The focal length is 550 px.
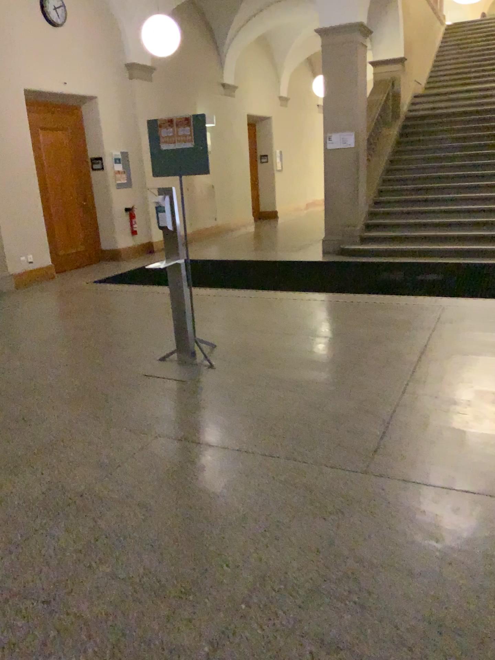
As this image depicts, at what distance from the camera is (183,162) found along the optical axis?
12.8 ft

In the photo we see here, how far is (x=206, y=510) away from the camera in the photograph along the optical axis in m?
2.40

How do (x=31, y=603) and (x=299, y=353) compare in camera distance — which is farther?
(x=299, y=353)

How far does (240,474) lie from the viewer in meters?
2.67

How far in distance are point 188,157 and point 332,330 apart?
1.93m

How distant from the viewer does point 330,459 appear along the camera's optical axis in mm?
2754

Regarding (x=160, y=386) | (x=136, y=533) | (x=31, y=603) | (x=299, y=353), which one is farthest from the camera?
(x=299, y=353)

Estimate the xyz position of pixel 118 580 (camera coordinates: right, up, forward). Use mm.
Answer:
(-474, -955, 2023)

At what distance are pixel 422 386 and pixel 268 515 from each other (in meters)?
1.64

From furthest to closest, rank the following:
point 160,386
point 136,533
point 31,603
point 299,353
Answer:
point 299,353 → point 160,386 → point 136,533 → point 31,603

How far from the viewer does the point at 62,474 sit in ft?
9.09

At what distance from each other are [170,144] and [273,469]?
2.42 meters

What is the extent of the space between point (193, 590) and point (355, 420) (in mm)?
1501

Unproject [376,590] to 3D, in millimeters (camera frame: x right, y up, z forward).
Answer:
(451, -929, 1892)

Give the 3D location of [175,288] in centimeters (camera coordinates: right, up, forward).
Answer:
(-53, 25, 405)

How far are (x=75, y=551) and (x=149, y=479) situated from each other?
0.55 m

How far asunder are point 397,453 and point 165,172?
2.53 metres

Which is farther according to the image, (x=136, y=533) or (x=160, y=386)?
(x=160, y=386)

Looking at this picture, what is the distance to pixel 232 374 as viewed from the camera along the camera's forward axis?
155 inches

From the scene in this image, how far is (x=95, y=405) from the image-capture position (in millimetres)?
3576

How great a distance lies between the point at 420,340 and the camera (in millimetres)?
4414

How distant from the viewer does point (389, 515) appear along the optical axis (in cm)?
228
